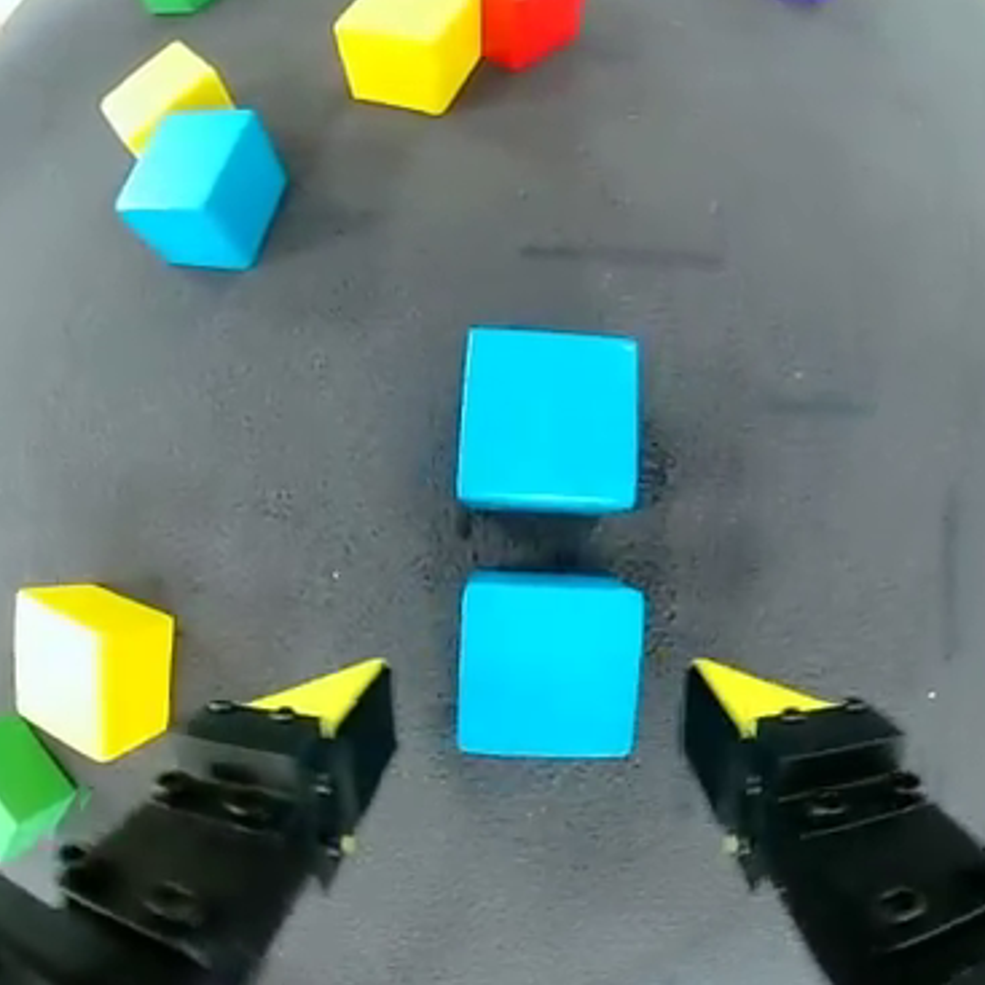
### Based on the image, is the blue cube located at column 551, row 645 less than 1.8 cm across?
nope

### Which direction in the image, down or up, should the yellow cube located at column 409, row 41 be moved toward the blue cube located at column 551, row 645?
down

